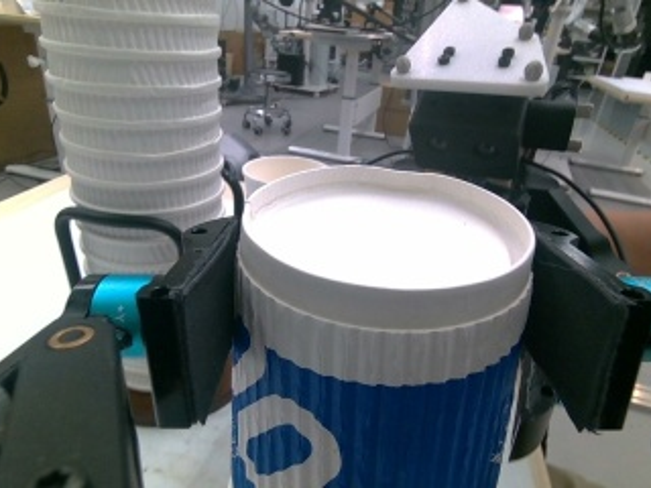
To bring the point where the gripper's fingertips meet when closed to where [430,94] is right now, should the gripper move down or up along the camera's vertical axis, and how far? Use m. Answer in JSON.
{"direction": "up", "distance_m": 0.062}

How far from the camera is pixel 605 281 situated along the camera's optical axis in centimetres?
7.6

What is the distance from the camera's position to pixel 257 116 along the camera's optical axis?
3.386 meters

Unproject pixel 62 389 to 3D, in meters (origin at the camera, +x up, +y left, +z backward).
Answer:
(-0.019, 0.035, -0.059)

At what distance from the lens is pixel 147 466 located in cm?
23.4

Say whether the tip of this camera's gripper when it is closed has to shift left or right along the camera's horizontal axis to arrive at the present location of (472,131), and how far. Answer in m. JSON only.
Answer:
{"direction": "right", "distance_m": 0.042}

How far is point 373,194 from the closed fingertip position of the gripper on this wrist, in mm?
21

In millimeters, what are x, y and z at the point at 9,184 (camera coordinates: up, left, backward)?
(279, 1468, -2063)

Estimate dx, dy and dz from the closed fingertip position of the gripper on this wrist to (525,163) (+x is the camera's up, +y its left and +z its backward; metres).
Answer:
(0.040, -0.071, -0.066)

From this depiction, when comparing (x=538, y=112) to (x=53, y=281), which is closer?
(x=538, y=112)

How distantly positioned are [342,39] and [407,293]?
5.184ft

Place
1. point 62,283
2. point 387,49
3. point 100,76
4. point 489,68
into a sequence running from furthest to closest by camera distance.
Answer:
1. point 387,49
2. point 62,283
3. point 100,76
4. point 489,68

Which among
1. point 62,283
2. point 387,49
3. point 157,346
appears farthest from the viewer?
point 387,49

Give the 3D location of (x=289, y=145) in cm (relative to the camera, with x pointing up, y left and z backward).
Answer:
(68.3, 24.5, -306.3)

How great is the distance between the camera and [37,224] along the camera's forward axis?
0.462m

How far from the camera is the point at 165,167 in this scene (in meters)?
0.208

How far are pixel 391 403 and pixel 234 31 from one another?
4.503 metres

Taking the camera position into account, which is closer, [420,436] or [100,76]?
[420,436]

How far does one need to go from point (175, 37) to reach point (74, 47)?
0.041 m

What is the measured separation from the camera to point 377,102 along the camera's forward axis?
3.263 metres

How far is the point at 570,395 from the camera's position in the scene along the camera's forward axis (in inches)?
3.17

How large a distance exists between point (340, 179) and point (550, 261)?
5.9cm

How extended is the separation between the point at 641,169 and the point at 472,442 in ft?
12.916

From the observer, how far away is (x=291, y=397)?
80 mm

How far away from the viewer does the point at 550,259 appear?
0.288ft

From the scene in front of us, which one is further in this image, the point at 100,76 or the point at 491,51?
the point at 100,76

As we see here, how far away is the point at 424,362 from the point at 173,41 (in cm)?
17.7
